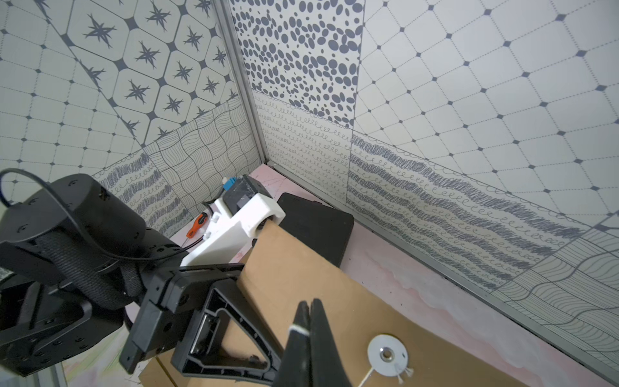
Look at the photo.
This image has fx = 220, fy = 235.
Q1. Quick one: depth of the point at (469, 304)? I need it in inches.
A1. around 19.6 in

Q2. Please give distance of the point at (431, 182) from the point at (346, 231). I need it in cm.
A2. around 22.7 cm

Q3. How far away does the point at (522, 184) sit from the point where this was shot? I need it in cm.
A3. around 34.7 cm

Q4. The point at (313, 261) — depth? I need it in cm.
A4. around 16.3 cm

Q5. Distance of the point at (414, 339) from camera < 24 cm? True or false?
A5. true

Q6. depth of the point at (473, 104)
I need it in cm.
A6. around 33.1 cm

